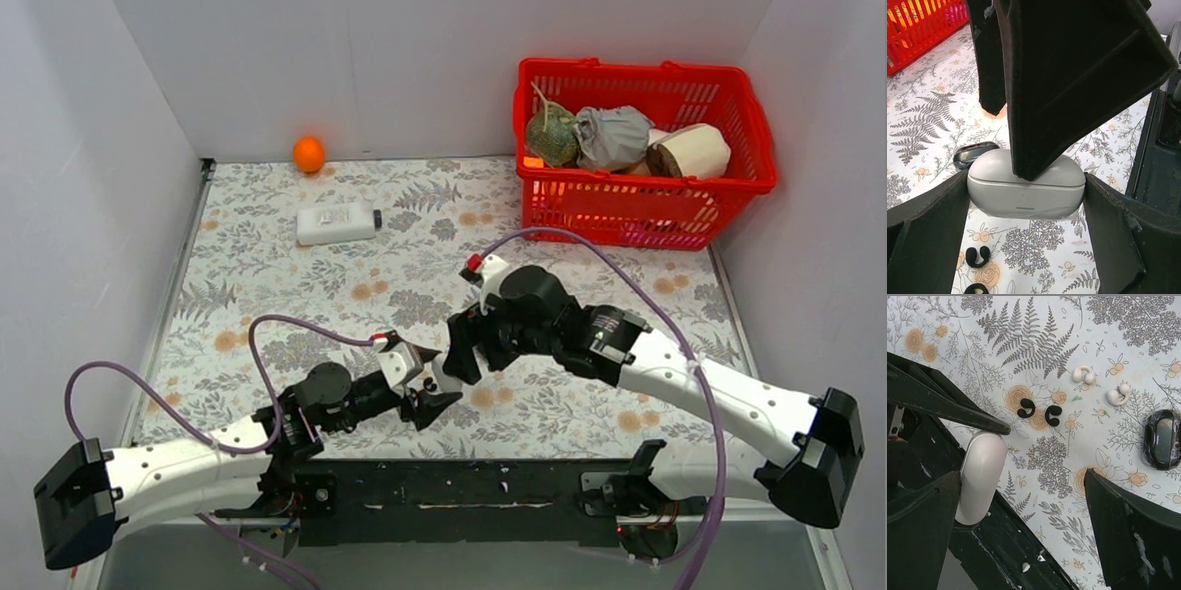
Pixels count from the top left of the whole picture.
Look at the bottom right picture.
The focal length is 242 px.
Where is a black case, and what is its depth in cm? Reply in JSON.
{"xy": [1164, 438], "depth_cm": 25.4}
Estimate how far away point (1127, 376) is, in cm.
28.8
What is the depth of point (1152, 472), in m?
0.281
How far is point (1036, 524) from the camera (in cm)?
33.1
